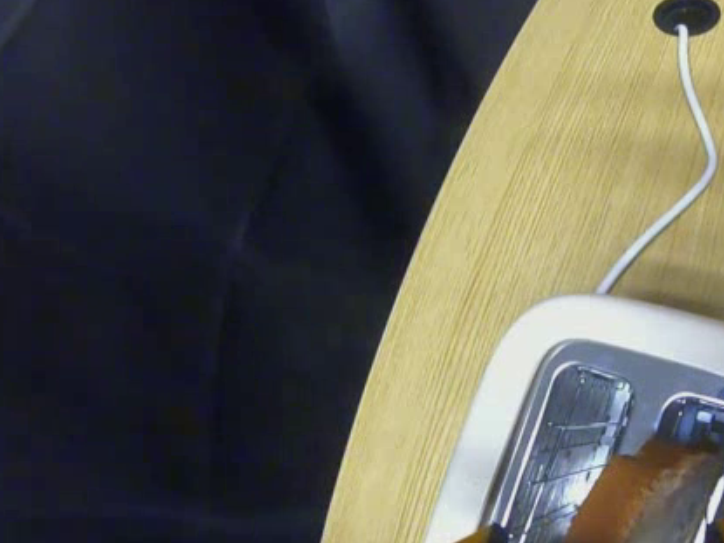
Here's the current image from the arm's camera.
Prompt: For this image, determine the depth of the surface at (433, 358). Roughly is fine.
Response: ~42 centimeters

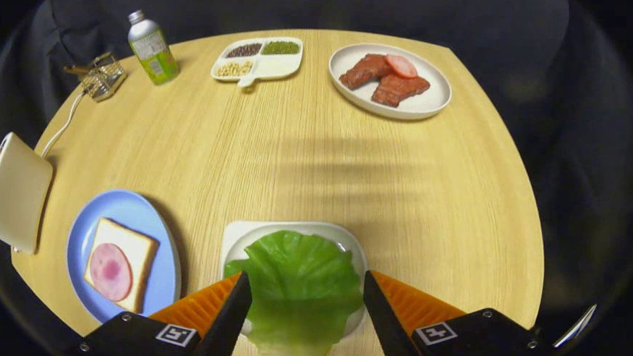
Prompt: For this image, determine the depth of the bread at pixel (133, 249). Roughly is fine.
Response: ~19 centimeters

